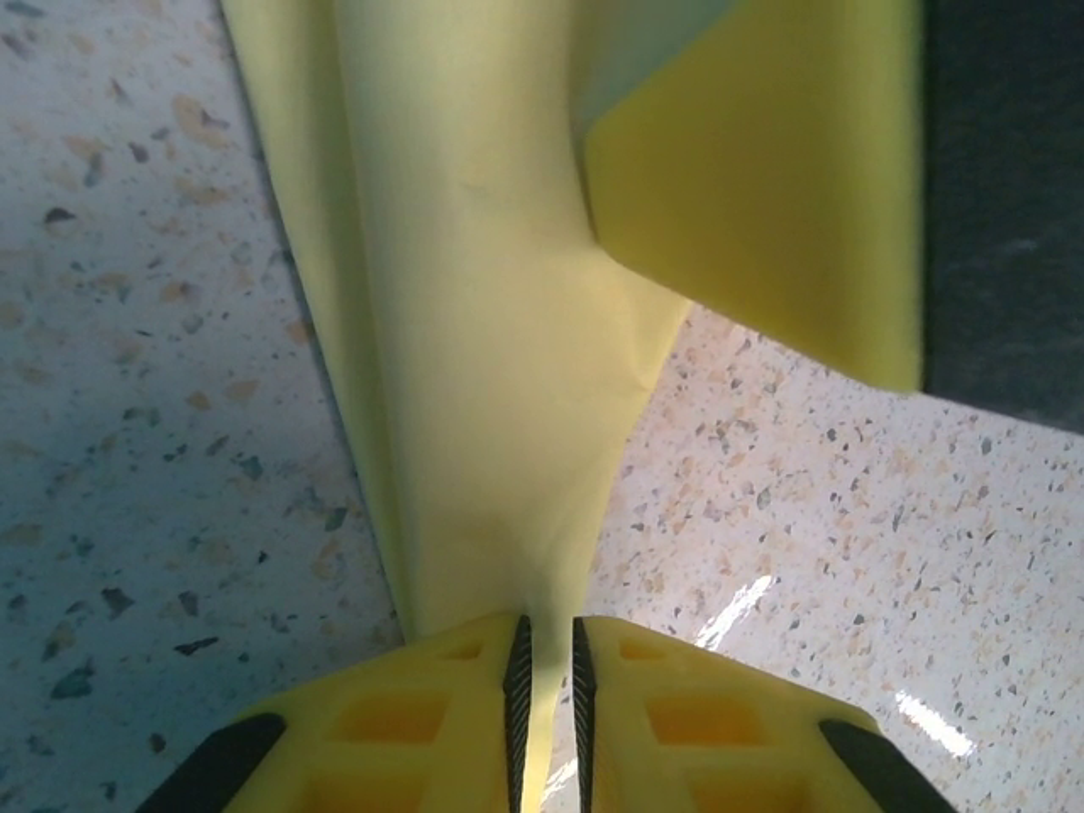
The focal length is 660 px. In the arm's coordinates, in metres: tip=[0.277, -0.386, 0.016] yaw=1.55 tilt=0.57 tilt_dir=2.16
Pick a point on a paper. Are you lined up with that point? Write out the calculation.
Paper: pixel (492, 339)
Spot straight below the gripper: (542, 639)
Error right in the picture ≈ -0.009 m
Error up in the picture ≈ 0.043 m
Picture right, in the arm's axes = (cos(yaw), sin(yaw)) = (cos(1.55), sin(1.55)) = (0.021, 1.000)
Picture up, in the arm's axes = (-sin(yaw), cos(yaw)) = (-1.000, 0.021)
Move = error right × picture right + error up × picture up = -0.009 × (0.021, 1.000) + 0.043 × (-1.000, 0.021) = (-0.043, -0.008) m
Goal = tip + move = (0.277, -0.386) + (-0.043, -0.008) = (0.234, -0.394) m
Length of the move = √((-0.043)² + (-0.008)²) = 0.044 m
Lined up (within 0.02 m)? 0.044 ≥ 0.02, so no
